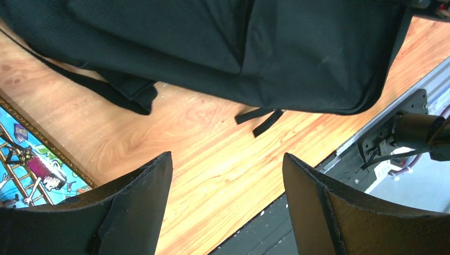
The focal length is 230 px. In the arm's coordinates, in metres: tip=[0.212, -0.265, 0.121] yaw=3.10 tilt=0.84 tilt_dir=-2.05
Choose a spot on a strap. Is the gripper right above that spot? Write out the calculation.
Strap: at (96, 85)
Spot straight below the gripper: (182, 131)
Error right in the image ~ -0.080 m
Error up in the image ~ 0.048 m
Image right, in the arm's axes = (cos(yaw), sin(yaw)) = (cos(3.10), sin(3.10)) = (-0.999, 0.042)
Image up, in the arm's axes = (-sin(yaw), cos(yaw)) = (-0.042, -0.999)
Move = error right * image right + error up * image up = -0.080 * (-0.999, 0.042) + 0.048 * (-0.042, -0.999) = (0.078, -0.051) m
New position = tip + move = (0.212, -0.265) + (0.078, -0.051) = (0.290, -0.316) m
Distance to move = sqrt(0.078**2 + (-0.051)**2) = 0.093 m
Lined up (within 0.02 m)? 0.093 >= 0.02, so no
